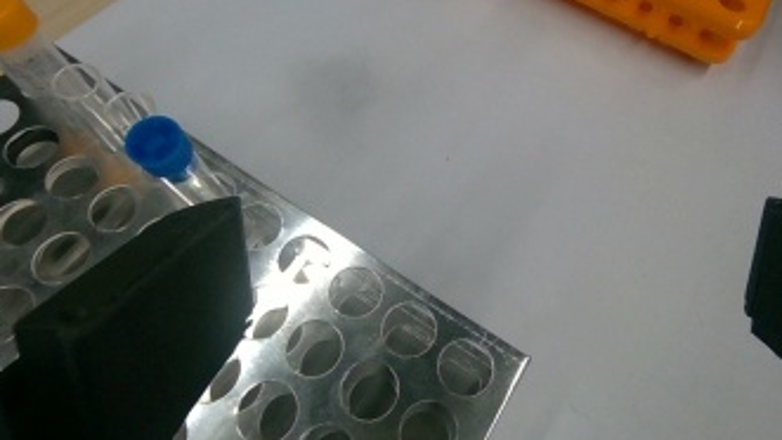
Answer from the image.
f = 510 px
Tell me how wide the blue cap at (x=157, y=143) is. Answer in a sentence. The blue cap at (x=157, y=143) is approximately 2.0 centimetres in width.
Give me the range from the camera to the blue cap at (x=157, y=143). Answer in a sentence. From where the picture was taken, the blue cap at (x=157, y=143) is about 15.1 centimetres away.
